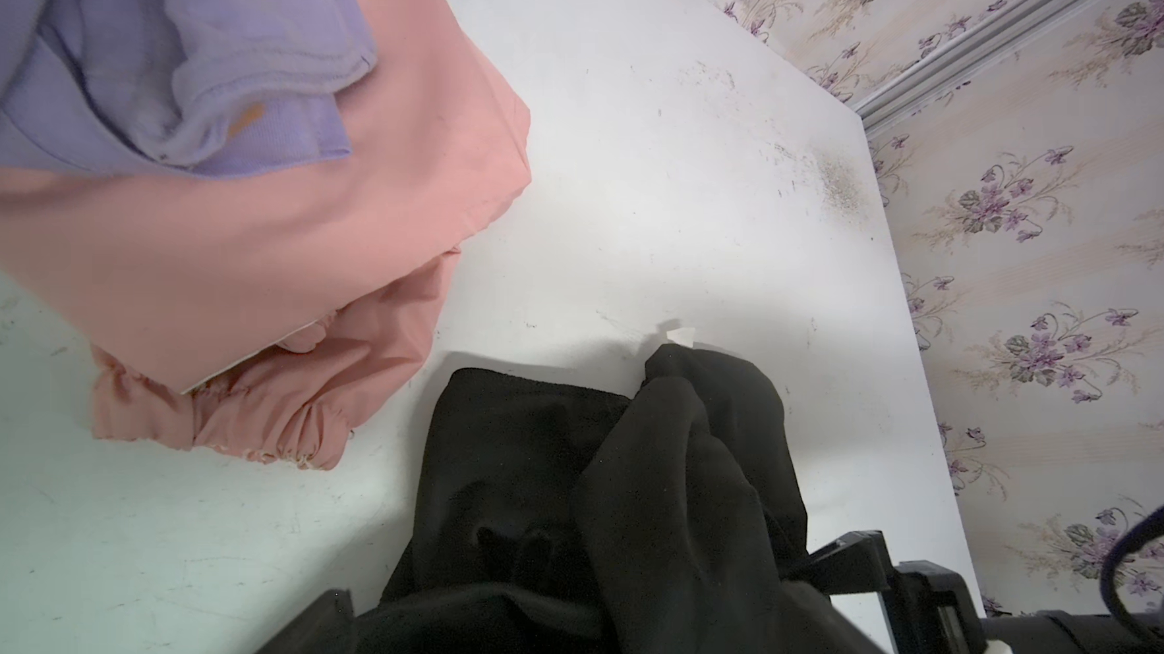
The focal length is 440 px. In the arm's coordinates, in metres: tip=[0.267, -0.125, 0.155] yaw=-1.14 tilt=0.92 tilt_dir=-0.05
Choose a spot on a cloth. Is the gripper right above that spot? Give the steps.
Cloth: pixel (223, 82)
Spot straight below the gripper: (407, 560)
Error right in the picture ~ -0.086 m
Error up in the picture ~ 0.131 m
Picture right, in the arm's axes = (cos(yaw), sin(yaw)) = (cos(-1.14), sin(-1.14)) = (0.418, -0.909)
Picture up, in the arm's axes = (-sin(yaw), cos(yaw)) = (0.909, 0.418)
Move = error right * picture right + error up * picture up = -0.086 * (0.418, -0.909) + 0.131 * (0.909, 0.418) = (0.083, 0.133) m
New position = tip + move = (0.267, -0.125) + (0.083, 0.133) = (0.350, 0.008) m
Distance to move = sqrt(0.083**2 + 0.133**2) = 0.157 m
Lined up (within 0.02 m)? 0.157 >= 0.02, so no
